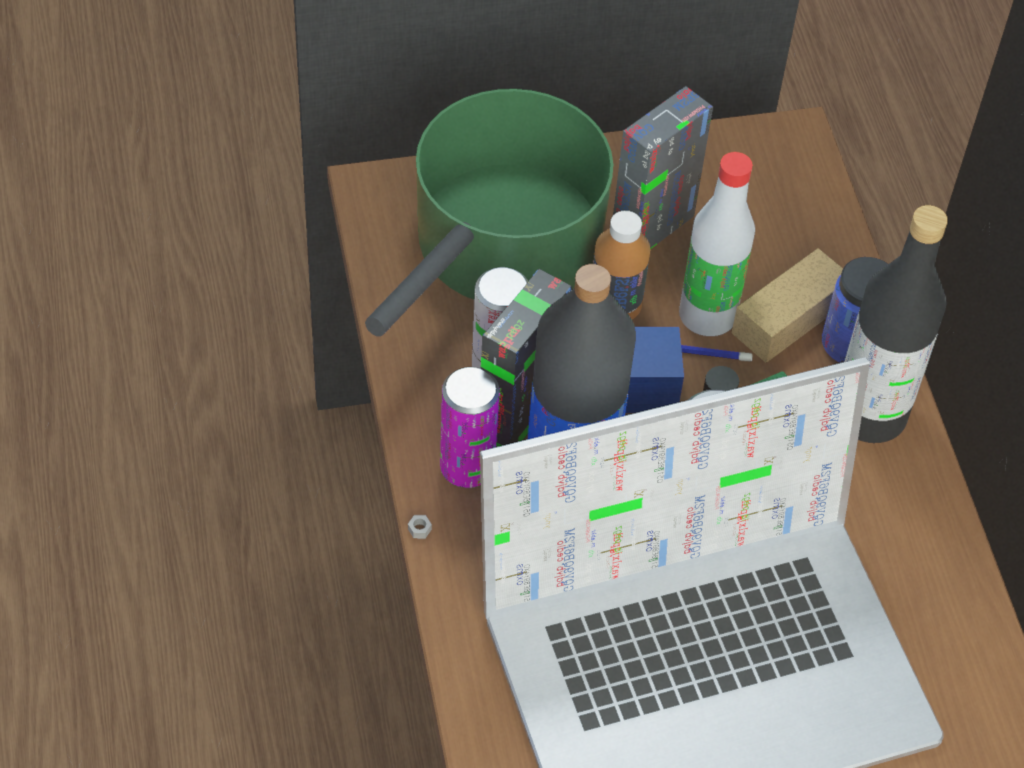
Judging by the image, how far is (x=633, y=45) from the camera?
2.469m

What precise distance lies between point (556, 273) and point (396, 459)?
25.9 cm

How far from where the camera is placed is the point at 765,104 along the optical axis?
102.34 inches

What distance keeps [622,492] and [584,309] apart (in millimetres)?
178

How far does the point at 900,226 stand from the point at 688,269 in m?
1.099

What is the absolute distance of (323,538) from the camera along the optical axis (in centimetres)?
281.5

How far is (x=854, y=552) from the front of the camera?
6.704 ft

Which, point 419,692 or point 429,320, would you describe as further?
point 419,692

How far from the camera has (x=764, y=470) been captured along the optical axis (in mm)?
1964

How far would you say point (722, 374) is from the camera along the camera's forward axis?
214.5 centimetres

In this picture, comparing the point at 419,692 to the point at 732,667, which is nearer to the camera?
the point at 732,667

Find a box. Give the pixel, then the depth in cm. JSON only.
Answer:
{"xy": [664, 164], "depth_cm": 215.8}

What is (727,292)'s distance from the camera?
2145 millimetres

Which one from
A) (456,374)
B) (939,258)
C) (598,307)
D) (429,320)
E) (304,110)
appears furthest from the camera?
(939,258)

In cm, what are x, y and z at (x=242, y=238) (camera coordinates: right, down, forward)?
(-38.9, -21.0, 310.3)

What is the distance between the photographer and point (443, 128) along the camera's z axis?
2228 mm

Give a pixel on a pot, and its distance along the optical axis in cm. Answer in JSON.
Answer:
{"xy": [506, 190], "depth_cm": 229.9}

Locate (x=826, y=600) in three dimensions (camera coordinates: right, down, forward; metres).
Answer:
(0.294, 0.202, 2.010)

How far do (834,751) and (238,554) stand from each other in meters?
1.091
